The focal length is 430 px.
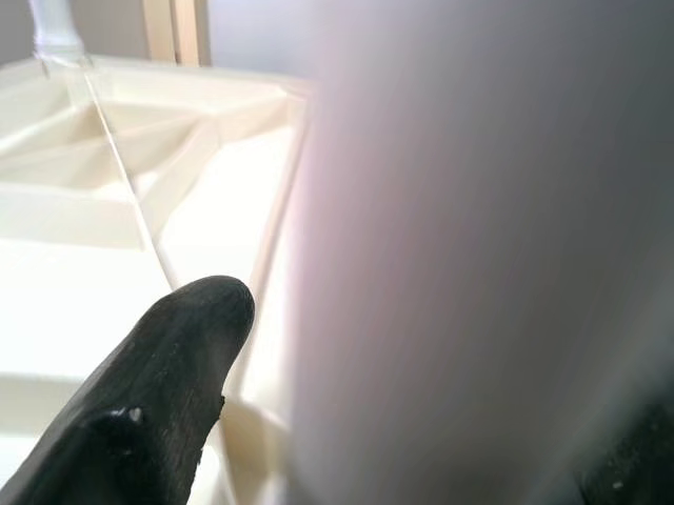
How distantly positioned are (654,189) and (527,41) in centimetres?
3.7

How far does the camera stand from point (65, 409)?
61mm

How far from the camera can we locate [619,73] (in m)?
0.073

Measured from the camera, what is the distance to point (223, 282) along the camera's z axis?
0.099 m

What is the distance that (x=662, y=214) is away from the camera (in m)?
0.084

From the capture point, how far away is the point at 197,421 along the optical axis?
0.225 feet

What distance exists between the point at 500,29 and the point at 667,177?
0.041 m

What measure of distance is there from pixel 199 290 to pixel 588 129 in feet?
0.264

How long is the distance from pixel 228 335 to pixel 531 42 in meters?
0.079

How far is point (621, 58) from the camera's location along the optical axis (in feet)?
0.238

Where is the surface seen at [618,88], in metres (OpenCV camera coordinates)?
(0.048, -0.027, 0.073)

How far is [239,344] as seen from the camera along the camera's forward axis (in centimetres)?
9.2

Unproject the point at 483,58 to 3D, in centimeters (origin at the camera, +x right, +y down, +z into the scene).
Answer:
(2.9, -3.7, 8.3)

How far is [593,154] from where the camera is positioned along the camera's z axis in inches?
3.09

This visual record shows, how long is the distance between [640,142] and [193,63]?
56.5cm

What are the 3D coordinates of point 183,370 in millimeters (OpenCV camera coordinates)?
(-24, 19, 65)

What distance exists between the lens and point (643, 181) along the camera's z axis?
8.0 cm
